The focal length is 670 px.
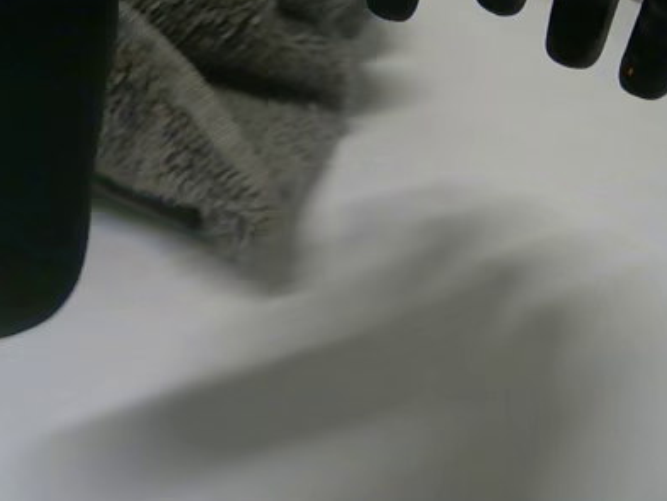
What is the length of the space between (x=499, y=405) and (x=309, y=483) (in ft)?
0.306

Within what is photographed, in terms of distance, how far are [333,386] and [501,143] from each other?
213 mm

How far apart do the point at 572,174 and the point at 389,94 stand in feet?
0.436

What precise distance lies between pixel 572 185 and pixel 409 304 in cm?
14.8

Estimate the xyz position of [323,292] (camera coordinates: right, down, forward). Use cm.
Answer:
(-0.5, 2.1, 33.6)

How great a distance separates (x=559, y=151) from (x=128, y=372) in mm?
296

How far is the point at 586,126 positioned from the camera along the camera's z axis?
45.3 centimetres

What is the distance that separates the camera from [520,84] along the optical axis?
18.94 inches

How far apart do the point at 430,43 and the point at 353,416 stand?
32.3cm

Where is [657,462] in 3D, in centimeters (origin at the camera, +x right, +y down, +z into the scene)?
(14.3, 9.4, 28.6)

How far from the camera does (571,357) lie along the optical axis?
0.321m

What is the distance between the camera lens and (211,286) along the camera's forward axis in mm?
334

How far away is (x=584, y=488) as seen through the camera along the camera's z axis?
0.276 meters

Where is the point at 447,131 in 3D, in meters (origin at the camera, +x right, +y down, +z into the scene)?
(0.074, -0.077, 0.433)

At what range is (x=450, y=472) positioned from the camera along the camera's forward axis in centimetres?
27.8

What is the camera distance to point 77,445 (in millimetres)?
277

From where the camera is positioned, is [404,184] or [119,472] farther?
[404,184]

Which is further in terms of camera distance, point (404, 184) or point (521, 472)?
point (404, 184)

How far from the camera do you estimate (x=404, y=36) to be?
510mm

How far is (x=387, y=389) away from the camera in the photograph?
0.303m
